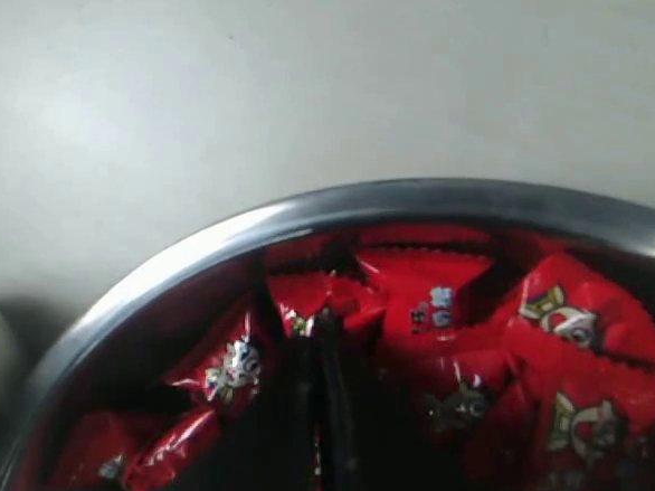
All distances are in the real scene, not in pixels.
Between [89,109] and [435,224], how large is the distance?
0.116m

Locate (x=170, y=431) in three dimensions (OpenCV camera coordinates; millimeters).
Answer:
(-37, 44, 133)

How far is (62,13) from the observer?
0.165 metres

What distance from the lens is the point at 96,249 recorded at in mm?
166

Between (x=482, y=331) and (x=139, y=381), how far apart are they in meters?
0.085

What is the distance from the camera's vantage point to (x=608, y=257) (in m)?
0.097

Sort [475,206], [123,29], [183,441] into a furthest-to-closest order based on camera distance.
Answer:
[123,29], [183,441], [475,206]

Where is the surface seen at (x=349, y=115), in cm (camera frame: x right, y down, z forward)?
(0.6, -3.4, 14.2)

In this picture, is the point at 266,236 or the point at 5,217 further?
the point at 5,217

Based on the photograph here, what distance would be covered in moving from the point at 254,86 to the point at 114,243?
0.206 ft

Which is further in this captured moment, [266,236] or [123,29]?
[123,29]

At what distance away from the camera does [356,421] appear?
83 mm

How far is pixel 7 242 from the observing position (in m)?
0.176

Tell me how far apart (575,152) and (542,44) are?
0.087 ft

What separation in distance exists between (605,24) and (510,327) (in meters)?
0.073

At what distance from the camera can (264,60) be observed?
14.8 cm

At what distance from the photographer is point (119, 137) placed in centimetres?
16.2

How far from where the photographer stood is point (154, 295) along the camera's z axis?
11.9cm

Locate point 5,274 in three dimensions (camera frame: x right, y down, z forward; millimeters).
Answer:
(-103, 9, 177)

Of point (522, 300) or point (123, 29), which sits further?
point (123, 29)

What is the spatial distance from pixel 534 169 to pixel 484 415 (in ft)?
0.189

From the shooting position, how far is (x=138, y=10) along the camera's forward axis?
15.8 centimetres

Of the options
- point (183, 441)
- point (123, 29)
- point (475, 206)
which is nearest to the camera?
point (475, 206)
